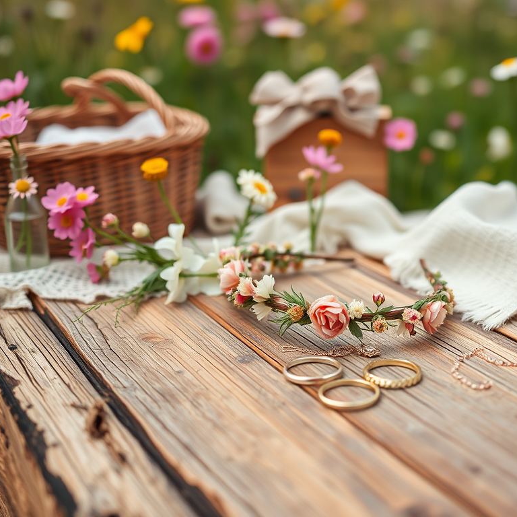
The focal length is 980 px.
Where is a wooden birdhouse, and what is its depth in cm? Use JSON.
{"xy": [318, 114], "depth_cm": 132.0}
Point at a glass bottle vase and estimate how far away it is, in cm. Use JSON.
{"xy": [25, 225], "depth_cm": 108.7}
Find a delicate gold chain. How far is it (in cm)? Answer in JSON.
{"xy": [337, 350], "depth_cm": 92.3}
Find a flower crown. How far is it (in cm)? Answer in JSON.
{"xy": [325, 307], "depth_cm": 89.6}
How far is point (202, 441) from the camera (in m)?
0.794
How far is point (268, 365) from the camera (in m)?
0.901
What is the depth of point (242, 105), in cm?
170.0
